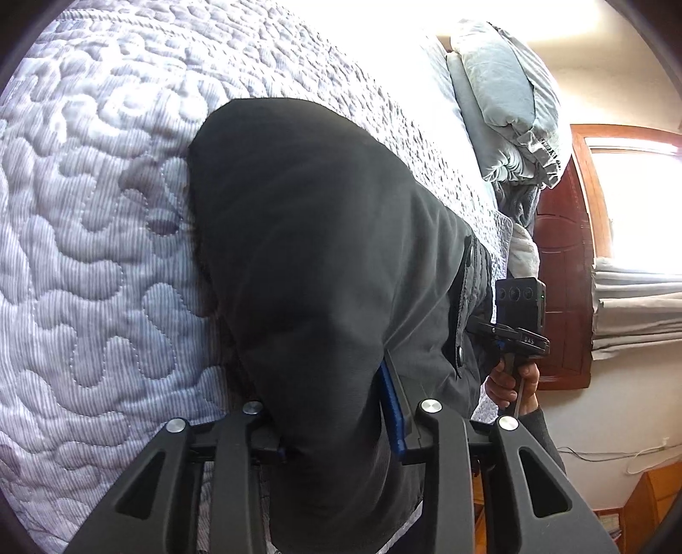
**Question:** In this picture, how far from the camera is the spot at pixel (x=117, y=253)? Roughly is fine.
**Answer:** About 8 cm from the camera.

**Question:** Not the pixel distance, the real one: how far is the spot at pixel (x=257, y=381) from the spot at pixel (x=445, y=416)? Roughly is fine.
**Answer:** Somewhere around 6 cm.

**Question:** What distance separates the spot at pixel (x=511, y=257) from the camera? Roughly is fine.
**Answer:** The spot at pixel (x=511, y=257) sits about 96 cm away.

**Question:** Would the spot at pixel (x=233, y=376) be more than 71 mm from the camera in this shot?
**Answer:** Yes.

